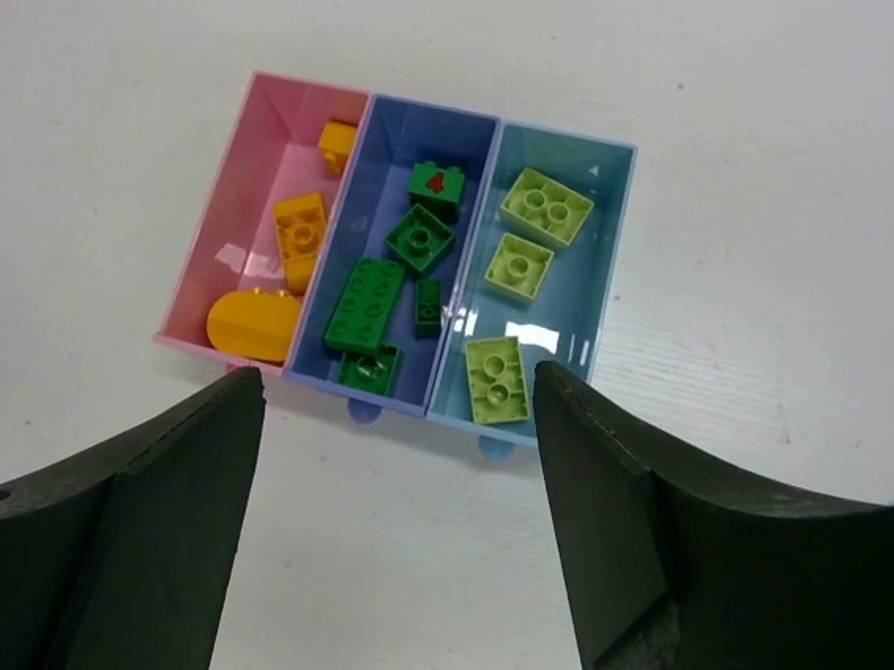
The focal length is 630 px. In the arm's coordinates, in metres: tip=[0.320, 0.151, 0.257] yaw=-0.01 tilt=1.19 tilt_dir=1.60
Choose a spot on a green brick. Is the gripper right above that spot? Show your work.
Green brick: pixel (361, 316)
Going straight down, the gripper lands at: (448, 448)
Error right in the picture ≈ -0.047 m
Error up in the picture ≈ 0.073 m
Picture right, in the arm's axes = (cos(yaw), sin(yaw)) = (cos(-0.01), sin(-0.01)) = (1.000, -0.010)
Picture up, in the arm's axes = (-sin(yaw), cos(yaw)) = (0.010, 1.000)
Move = error right × picture right + error up × picture up = -0.047 × (1.000, -0.010) + 0.073 × (0.010, 1.000) = (-0.046, 0.073) m
Target = tip + move = (0.320, 0.151) + (-0.046, 0.073) = (0.274, 0.224) m
Length of the move = √((-0.046)² + 0.073²) = 0.086 m
Lined up (within 0.02 m)? 0.086 ≥ 0.02, so no
